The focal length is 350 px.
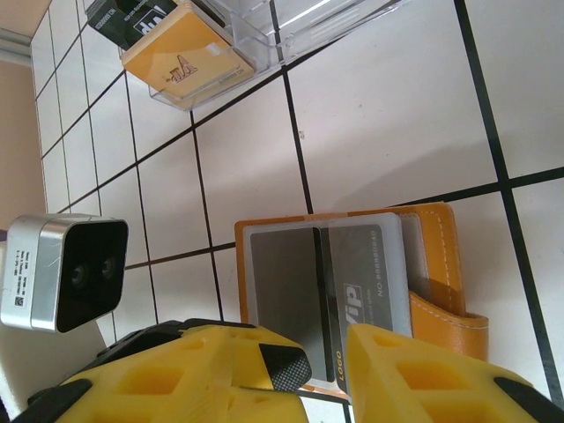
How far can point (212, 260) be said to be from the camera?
0.271 m

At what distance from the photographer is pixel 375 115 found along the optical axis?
7.02 inches

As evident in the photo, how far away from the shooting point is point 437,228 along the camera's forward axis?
0.493 ft

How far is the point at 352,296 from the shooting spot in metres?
0.175

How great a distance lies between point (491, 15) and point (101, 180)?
396 mm

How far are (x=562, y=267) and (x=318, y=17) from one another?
173mm

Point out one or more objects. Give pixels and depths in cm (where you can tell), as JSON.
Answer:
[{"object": "card holder", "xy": [436, 248], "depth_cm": 15.1}, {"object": "VIP card", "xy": [366, 282], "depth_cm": 16.8}, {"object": "darker card", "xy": [282, 282], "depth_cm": 20.9}, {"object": "clear plastic box", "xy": [186, 53]}]

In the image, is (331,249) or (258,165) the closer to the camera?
(331,249)

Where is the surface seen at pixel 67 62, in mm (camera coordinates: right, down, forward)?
(-288, -206, 463)

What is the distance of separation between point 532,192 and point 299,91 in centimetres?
13.3

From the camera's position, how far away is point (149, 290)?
33.8 centimetres

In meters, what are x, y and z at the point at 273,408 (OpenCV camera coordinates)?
(-0.003, 0.063, 0.113)

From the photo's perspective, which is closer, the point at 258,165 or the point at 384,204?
the point at 384,204

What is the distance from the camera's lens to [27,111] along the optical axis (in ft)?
1.971

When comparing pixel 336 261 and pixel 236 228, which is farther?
pixel 236 228

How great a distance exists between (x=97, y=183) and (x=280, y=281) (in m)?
0.309

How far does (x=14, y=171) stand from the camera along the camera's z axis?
0.578 metres

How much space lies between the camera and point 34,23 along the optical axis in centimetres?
58.5
